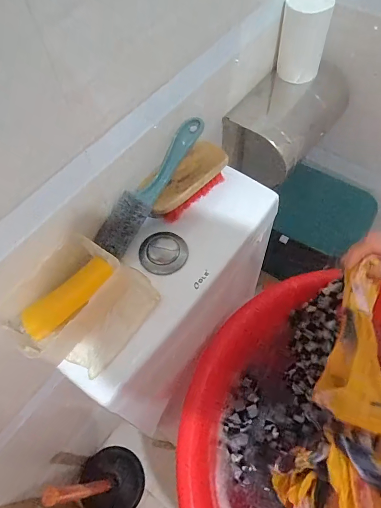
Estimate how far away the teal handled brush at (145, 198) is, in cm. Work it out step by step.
Edge pixels: (193, 117), (107, 251)
Physical span parallel to the image plane ≈ 19.2 cm
Apparent span = √((193 − 107)² + (251 − 117)²) = 159 px
Focal length ≈ 360 px
Depth = focal length × physical span / apparent span = 360 × 19.2 / 159 = 43.5 cm
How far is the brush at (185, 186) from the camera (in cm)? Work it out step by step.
Edge pixels: (219, 146), (167, 220)
Physical span parallel to the image plane ≈ 11.7 cm
Apparent span = √((219 − 167)² + (220 − 146)²) = 90 px
Depth = focal length × physical span / apparent span = 360 × 11.7 / 90 = 46.8 cm
